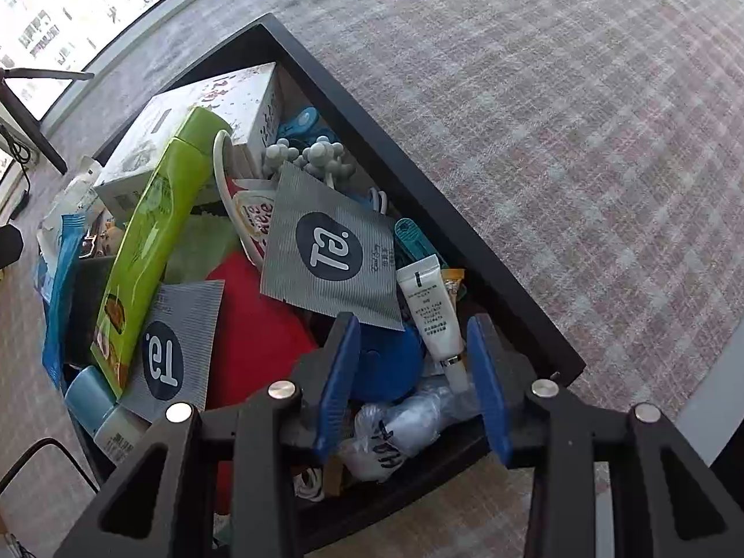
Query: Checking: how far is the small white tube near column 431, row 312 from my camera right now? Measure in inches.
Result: 6.7
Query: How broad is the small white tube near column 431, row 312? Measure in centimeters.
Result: 2.0
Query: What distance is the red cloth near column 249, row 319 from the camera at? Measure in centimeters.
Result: 13.2
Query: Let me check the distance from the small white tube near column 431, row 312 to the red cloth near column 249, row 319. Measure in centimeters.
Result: 8.5
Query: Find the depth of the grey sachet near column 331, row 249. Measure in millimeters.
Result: 165
